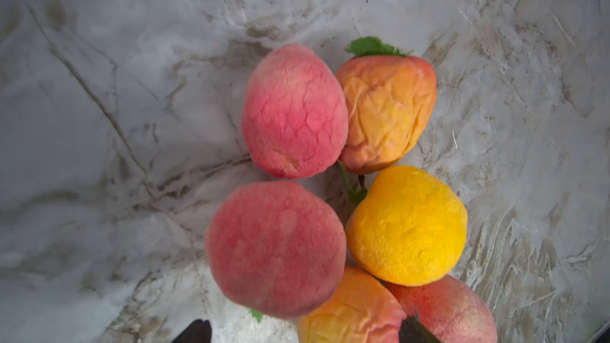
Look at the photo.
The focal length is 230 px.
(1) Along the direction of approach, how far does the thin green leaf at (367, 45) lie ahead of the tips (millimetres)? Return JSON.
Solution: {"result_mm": 103}
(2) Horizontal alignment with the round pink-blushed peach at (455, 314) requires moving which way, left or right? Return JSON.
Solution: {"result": "right"}
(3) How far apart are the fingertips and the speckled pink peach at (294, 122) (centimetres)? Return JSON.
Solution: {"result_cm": 8.3}
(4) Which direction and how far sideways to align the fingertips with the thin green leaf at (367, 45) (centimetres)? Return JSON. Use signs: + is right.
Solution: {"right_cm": 3.8}
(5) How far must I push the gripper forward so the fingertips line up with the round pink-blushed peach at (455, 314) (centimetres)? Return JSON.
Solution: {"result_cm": 3.0}
